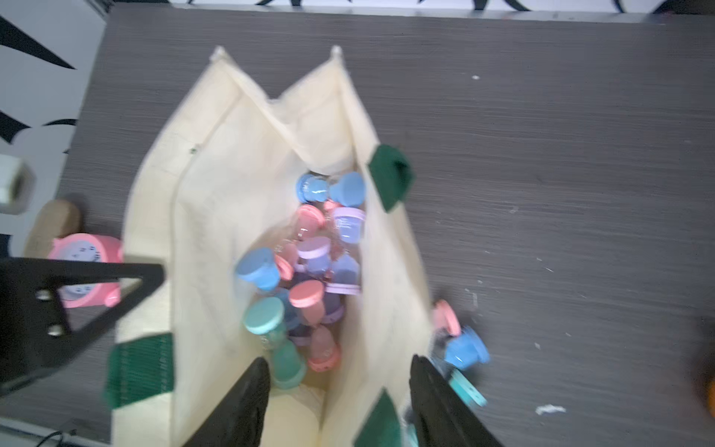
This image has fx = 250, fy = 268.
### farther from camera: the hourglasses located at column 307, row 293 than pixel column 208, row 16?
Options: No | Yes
No

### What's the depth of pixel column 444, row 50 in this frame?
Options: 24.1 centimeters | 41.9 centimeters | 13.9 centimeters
41.9 centimeters

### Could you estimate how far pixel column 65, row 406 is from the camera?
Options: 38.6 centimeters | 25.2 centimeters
38.6 centimeters

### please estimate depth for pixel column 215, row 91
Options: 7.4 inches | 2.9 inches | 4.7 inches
7.4 inches

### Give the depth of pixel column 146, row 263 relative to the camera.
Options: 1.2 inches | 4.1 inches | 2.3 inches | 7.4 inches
7.4 inches

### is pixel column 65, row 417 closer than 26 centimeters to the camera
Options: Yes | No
No

